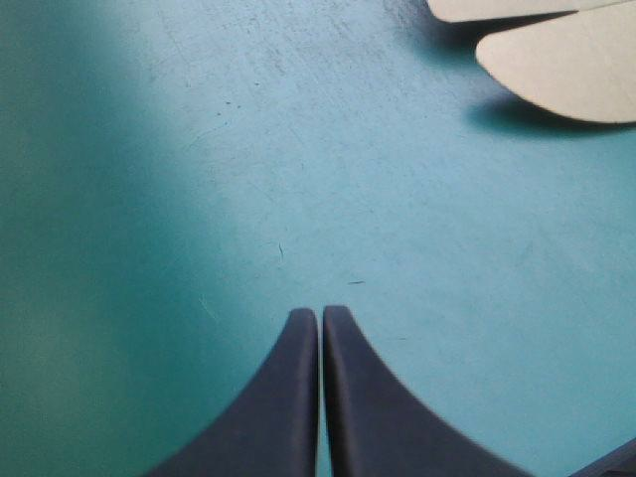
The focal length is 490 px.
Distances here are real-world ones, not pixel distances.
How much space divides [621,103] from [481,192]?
0.121m

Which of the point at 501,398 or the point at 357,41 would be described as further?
the point at 357,41

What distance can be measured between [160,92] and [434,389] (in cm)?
30.9

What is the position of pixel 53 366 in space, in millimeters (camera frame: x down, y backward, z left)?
(85, -276, 145)

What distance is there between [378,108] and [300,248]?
133mm

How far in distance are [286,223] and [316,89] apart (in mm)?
130

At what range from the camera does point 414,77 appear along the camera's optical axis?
1.270ft

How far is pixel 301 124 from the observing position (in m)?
0.368

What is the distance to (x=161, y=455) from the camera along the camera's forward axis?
0.797ft

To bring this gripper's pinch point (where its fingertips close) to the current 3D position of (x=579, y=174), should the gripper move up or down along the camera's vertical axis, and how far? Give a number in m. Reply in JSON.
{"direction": "up", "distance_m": 0.057}

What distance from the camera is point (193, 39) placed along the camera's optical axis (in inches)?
17.63

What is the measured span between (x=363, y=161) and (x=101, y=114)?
216 millimetres

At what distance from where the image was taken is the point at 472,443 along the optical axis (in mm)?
65

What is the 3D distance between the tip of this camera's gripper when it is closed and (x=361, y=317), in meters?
0.157

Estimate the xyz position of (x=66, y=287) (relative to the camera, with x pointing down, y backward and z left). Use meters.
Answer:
(0.045, -0.305, 0.153)

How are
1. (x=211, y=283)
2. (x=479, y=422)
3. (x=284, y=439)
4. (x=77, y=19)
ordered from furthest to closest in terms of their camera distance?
(x=77, y=19) > (x=211, y=283) > (x=479, y=422) > (x=284, y=439)

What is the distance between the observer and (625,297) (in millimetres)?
264

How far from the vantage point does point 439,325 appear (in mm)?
266

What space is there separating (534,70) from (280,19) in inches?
8.81

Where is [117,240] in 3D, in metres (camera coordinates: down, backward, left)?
(0.018, -0.322, 0.128)

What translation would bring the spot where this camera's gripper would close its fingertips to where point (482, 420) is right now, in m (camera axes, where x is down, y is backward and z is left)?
(0.067, -0.116, -0.078)

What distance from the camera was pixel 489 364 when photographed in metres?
0.251

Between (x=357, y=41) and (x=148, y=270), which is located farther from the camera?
(x=357, y=41)

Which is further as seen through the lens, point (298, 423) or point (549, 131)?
point (549, 131)

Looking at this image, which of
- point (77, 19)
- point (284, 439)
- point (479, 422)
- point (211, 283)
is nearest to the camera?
point (284, 439)

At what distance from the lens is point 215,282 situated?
296mm

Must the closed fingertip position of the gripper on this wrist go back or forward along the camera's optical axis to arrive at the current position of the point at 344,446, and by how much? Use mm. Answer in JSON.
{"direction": "back", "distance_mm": 54}
